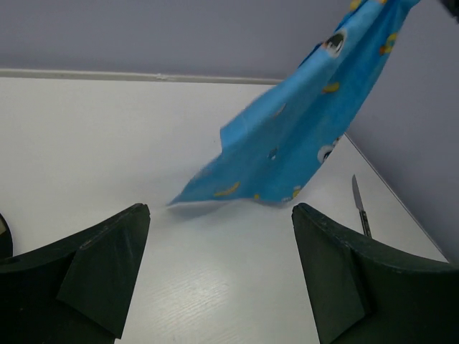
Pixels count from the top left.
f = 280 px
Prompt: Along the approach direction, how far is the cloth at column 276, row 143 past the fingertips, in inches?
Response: Only counting the approach direction, the cloth at column 276, row 143 is forward of the fingertip plane by 8.3 inches.

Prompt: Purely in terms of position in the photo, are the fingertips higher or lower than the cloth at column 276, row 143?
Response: The fingertips are lower in the photo.

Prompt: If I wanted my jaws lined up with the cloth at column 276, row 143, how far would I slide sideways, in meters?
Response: Centering the tool tip on the cloth at column 276, row 143 calls for a sideways translation of 0.072 meters right.

